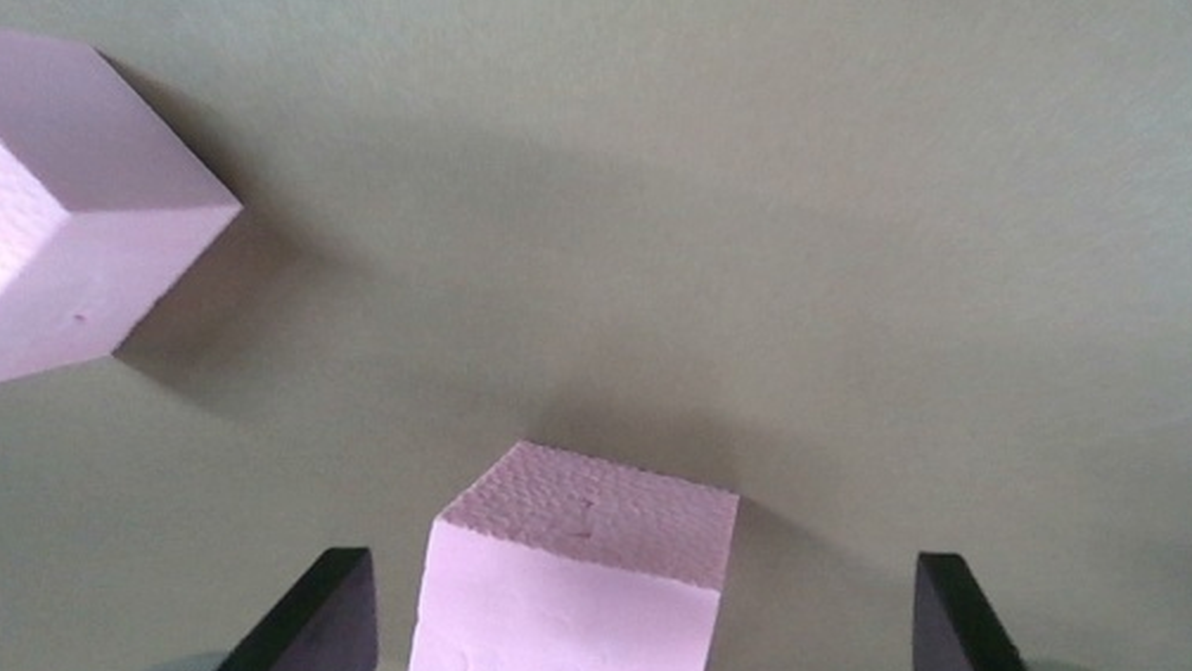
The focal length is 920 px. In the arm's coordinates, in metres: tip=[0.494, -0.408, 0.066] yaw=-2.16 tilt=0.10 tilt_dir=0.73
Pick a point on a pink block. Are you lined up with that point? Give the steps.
Pink block: pixel (577, 567)
Going straight down, the gripper lands at: (663, 551)
Offset right in the image ≈ -0.015 m
Offset up in the image ≈ -0.001 m
Image right, in the arm's axes = (cos(yaw), sin(yaw)) = (cos(-2.16), sin(-2.16)) = (-0.556, -0.831)
Image up, in the arm's axes = (-sin(yaw), cos(yaw)) = (0.831, -0.556)
Move = offset right × image right + offset up × image up = -0.015 × (-0.556, -0.831) + (-0.001) × (0.831, -0.556) = (0.008, 0.013) m
New position = tip + move = (0.494, -0.408) + (0.008, 0.013) = (0.502, -0.395) m
Distance to move = √(0.008² + 0.013²) = 0.015 m
Lined up (within 0.02 m)? 0.015 < 0.02, so yes
